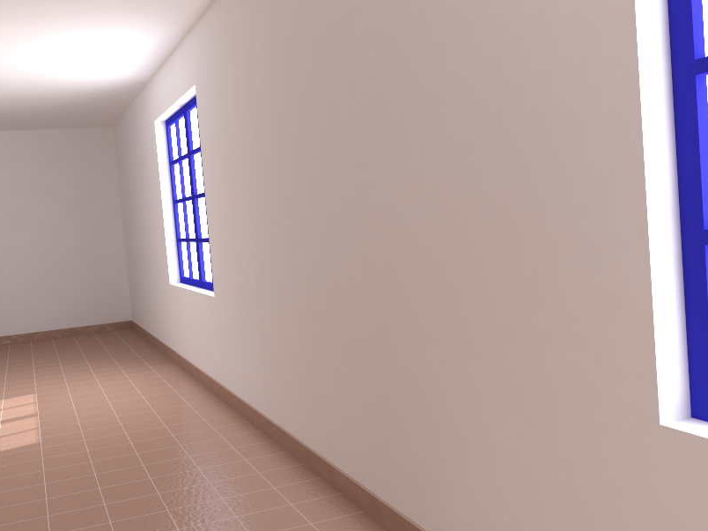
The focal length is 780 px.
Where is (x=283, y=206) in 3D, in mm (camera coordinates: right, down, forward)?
(-341, -283, 3738)

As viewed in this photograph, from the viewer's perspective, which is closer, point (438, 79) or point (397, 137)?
point (438, 79)

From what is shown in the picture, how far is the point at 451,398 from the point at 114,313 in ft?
25.8

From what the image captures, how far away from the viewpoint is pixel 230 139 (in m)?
4.51

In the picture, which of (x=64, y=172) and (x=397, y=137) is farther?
(x=64, y=172)

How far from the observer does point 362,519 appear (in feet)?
10.1

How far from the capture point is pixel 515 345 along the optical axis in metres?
2.08

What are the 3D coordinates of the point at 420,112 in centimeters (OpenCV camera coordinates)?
(20, -47, 242)

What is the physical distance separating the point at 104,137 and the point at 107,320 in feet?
7.35

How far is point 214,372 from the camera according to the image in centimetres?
552

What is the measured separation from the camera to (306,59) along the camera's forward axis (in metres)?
3.26

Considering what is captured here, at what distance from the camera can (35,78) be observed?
6.25 meters

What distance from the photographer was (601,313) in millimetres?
1757

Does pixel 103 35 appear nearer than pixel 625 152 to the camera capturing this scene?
No

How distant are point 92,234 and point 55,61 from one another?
4.03 meters

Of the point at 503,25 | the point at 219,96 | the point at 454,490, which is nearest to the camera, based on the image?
the point at 503,25

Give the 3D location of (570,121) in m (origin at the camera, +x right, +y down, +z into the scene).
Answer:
(0.49, -0.33, 1.79)

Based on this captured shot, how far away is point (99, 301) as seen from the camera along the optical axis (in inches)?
374

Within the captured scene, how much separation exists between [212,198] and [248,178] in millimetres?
890

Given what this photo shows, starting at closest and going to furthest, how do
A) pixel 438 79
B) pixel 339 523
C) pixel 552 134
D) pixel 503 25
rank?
pixel 552 134
pixel 503 25
pixel 438 79
pixel 339 523

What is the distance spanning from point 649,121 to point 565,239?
352mm

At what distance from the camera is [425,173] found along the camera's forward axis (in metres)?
2.42

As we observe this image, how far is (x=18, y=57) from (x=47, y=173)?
395 centimetres
